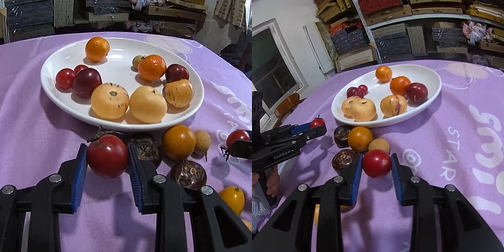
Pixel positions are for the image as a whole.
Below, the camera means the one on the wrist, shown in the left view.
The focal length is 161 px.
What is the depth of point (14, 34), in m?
1.069
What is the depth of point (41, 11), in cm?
102.8
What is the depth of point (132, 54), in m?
0.330
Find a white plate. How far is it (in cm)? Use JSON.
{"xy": [52, 92], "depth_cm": 19.1}
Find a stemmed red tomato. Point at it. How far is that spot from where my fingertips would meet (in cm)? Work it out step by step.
Where the fingertips would meet: pixel (107, 149), depth ≈ 13.1 cm
Stemmed red tomato: pixel (107, 159), depth ≈ 10.3 cm
Ahead = object depth − fingertip depth = 10.3 − 13.1 = -2.8 cm
Right of the fingertips ≈ 0.0 cm
Down from the fingertips ≈ 0.0 cm
Total distance = √(ahead² + right² + down²) = √((-2.8)² + 0.0² + 0.0²) = 2.8 cm
